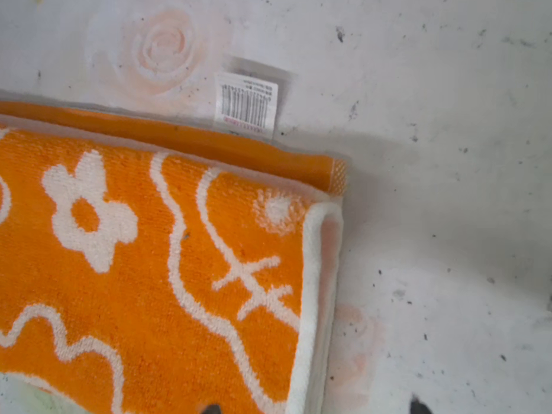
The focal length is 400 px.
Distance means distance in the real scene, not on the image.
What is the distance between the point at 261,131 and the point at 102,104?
0.091 meters

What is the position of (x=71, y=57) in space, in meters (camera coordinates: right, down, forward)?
(-0.106, -0.074, 0.219)

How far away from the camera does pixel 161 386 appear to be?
180mm

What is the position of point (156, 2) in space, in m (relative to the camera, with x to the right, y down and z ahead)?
(-0.057, -0.093, 0.197)

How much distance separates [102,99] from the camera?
8.38 inches

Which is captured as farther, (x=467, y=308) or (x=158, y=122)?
(x=158, y=122)

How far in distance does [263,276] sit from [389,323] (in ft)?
0.177

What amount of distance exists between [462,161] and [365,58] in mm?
55

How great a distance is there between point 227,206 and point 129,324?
79 mm

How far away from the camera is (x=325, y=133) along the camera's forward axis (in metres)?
0.166

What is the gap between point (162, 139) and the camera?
19.5 cm

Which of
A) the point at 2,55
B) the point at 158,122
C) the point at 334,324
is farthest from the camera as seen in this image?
the point at 2,55

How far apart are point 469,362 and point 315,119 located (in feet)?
0.357

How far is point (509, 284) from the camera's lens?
0.140 m

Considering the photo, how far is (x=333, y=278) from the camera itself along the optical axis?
0.158 meters

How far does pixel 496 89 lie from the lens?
139 millimetres

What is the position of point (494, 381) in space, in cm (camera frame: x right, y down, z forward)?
(8.3, 6.1, 14.3)

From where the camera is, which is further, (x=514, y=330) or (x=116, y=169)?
(x=116, y=169)

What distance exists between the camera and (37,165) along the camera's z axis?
0.196 metres

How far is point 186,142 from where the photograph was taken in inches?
7.45

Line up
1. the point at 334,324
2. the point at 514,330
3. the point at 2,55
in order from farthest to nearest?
the point at 2,55 > the point at 334,324 > the point at 514,330
